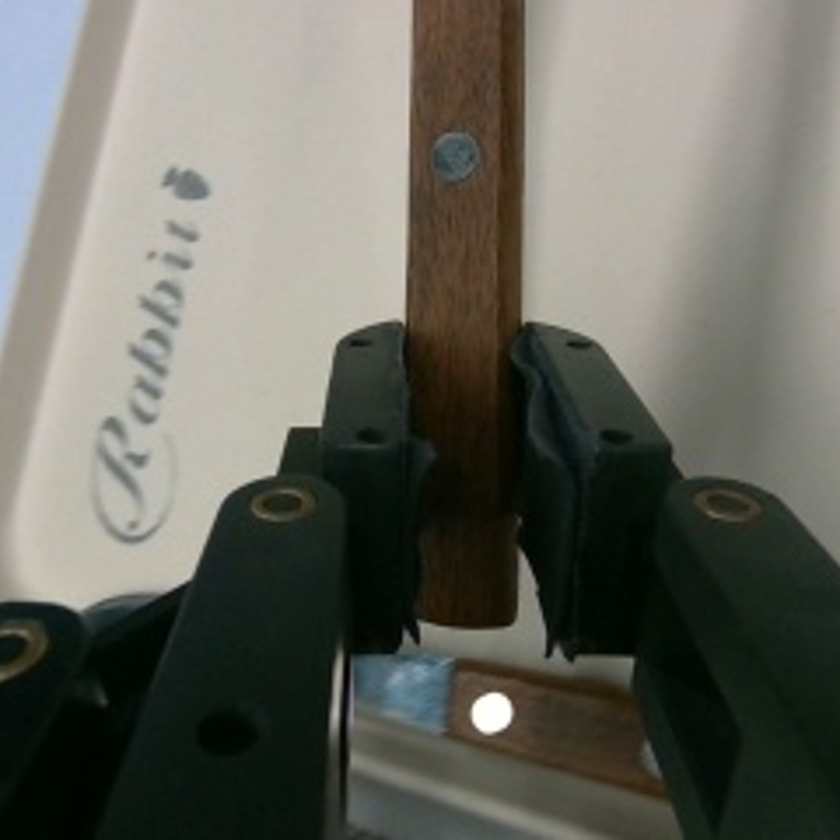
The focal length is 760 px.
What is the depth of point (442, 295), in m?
0.11
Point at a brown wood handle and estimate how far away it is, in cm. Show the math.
Position in the image: (460, 89)
Endpoints: (407, 312), (519, 313)
Apparent span = sqrt((519 - 407)^2 + (313 - 312)^2) = 112 px
Real span: about 1.6 cm
Depth = focal length * real span / apparent span = 760 * 1.6 / 112 = 10.9 cm
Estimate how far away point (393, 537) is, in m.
0.08
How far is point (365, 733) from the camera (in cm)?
14.1
